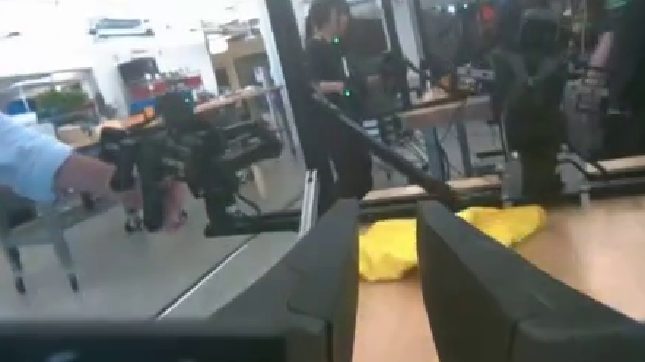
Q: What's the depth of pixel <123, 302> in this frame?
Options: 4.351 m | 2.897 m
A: 2.897 m
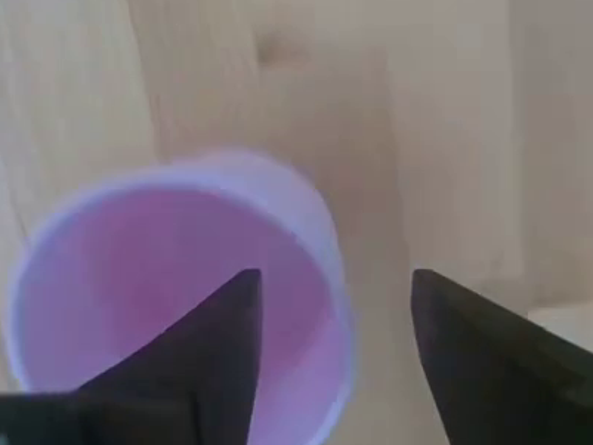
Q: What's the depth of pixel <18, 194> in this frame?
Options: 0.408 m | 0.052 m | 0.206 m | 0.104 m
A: 0.206 m
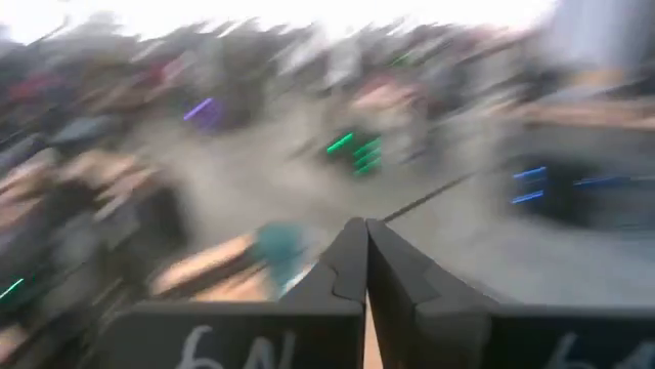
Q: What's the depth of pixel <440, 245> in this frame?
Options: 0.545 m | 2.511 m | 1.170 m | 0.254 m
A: 2.511 m
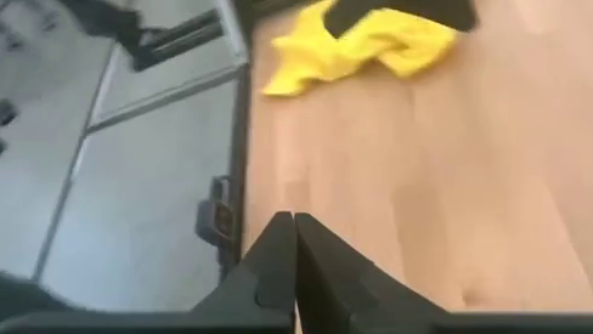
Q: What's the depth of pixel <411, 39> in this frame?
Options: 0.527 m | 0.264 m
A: 0.527 m
